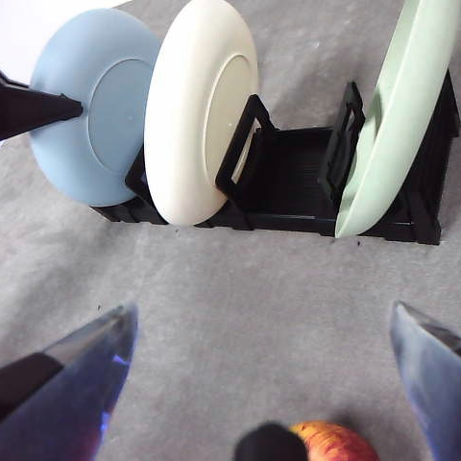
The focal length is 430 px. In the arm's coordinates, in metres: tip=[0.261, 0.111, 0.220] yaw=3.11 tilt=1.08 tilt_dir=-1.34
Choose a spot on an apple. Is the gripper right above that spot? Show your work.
Apple: pixel (334, 443)
Where the gripper would land: (399, 446)
Offset right in the picture: about -0.026 m
Offset up in the picture: about -0.007 m
Picture right, in the arm's axes = (cos(yaw), sin(yaw)) = (cos(3.11), sin(3.11)) = (-1.000, 0.032)
Picture up, in the arm's axes = (-sin(yaw), cos(yaw)) = (-0.032, -1.000)
Move = offset right * picture right + offset up * picture up = -0.026 * (-1.000, 0.032) + (-0.007) * (-0.032, -1.000) = (0.026, 0.006) m
Target = tip + move = (0.261, 0.111) + (0.026, 0.006) = (0.287, 0.117) m
Length of the move = sqrt(0.026^2 + 0.006^2) = 0.027 m
Lined up (within 0.02 m)? 0.027 >= 0.02, so no
